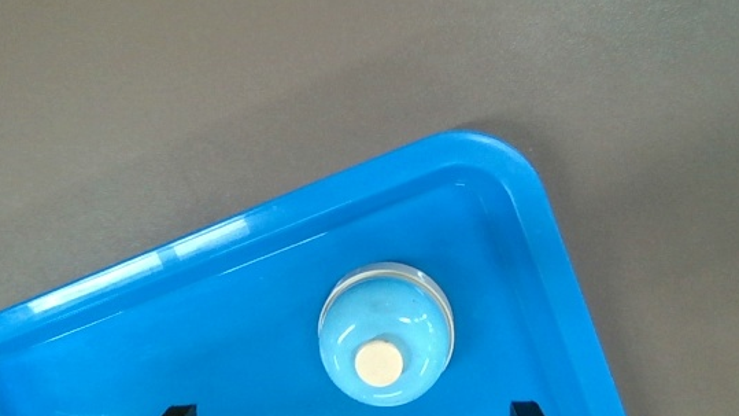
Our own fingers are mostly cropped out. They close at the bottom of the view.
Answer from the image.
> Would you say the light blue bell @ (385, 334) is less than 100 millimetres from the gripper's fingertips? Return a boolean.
True
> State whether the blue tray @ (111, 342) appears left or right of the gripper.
Left.
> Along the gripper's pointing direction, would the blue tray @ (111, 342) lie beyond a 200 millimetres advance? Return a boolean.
False
